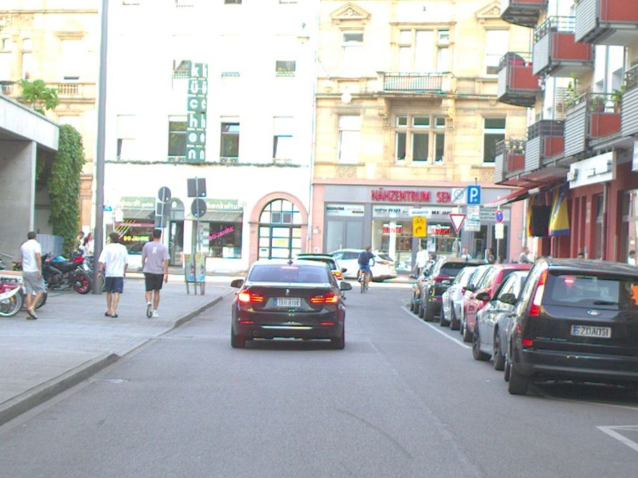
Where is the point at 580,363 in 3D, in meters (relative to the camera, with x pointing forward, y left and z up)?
(24.48, -2.89, -1.37)

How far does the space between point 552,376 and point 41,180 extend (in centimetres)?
3865

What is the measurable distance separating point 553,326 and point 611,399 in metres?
1.45

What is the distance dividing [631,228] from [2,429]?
39.6 m

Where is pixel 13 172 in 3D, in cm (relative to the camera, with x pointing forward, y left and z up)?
(6179, 852, 184)

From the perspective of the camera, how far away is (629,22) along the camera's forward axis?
50.8 m

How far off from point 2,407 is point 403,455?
4.73m

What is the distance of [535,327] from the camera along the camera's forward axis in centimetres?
2537

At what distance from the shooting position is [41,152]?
61994mm

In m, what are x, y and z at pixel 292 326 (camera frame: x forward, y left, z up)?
(33.96, 0.41, -1.34)

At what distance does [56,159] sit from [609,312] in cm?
4466

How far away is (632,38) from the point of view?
5245cm

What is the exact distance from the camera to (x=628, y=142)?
158ft

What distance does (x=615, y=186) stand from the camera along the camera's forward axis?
59.6 meters

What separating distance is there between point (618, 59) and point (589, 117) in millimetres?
1856

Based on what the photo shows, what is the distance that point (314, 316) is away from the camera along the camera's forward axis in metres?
33.8

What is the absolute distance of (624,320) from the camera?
2450 cm

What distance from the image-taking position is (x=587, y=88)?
200ft
